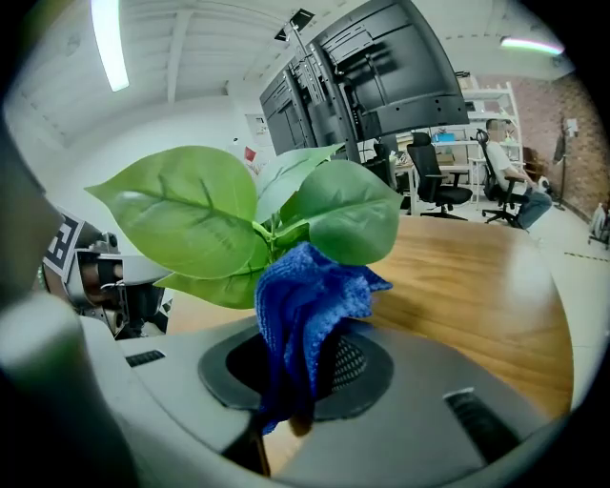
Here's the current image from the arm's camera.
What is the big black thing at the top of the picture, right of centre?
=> It looks like the back of a large black screen on a stand.
please estimate depth for the spot at (241, 149)
Use metres. Roughly is fine. Leave out the unit.
=> 1.38
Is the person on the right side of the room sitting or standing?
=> Sitting down
How far is the spot at (369, 129) away from the blue cloth seen at (307, 303) (metres)? Roughly is fine. Leave out the unit.
=> 0.71
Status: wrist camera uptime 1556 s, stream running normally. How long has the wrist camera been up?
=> 1556 s
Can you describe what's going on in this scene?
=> A gripper is in the foreground with a blue cloth at its middle, in front of a green leafy plant and a wooden table. Behind them is a bright white room with a large black screen, office chairs, shelves and a brick wall. A person in a light top is seated on the right.
